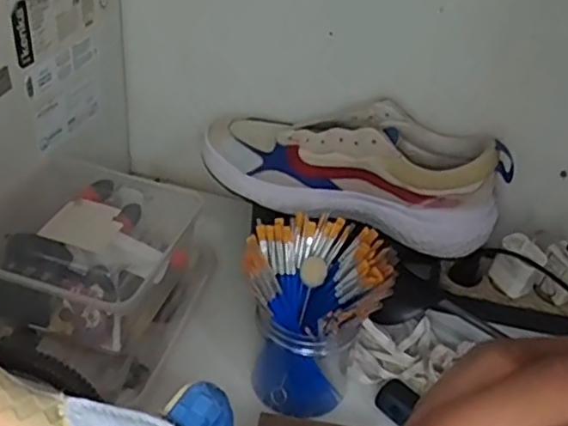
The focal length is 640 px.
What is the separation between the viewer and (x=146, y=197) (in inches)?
24.69

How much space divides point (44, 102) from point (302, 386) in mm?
351

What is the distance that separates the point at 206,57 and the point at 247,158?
6.67 inches

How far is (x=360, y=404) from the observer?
56.5 centimetres

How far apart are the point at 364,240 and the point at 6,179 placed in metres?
0.317

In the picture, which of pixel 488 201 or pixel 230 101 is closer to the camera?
pixel 488 201

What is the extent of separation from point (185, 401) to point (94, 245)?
366mm

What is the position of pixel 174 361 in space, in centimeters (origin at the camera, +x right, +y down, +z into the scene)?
(-10.0, 13.5, 58.2)

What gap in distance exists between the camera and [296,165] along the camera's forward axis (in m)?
0.615

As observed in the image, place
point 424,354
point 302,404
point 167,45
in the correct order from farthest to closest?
point 167,45, point 424,354, point 302,404

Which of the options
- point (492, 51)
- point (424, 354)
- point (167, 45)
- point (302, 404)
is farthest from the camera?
point (167, 45)

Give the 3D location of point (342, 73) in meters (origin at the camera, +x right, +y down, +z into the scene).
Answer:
(0.063, -0.151, 0.692)

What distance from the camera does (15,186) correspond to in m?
0.577

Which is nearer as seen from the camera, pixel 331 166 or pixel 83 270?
pixel 83 270

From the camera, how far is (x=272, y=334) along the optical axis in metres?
0.508

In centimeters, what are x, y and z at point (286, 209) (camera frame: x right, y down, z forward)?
(0.3, -0.4, 63.8)

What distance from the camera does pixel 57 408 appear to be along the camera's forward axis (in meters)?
0.185

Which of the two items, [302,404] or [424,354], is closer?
[302,404]

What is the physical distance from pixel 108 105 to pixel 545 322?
0.539 m

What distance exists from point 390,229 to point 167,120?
31.8 centimetres

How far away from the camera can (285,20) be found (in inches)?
26.67

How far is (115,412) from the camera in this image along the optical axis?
19.0 centimetres

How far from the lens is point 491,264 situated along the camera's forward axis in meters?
0.639
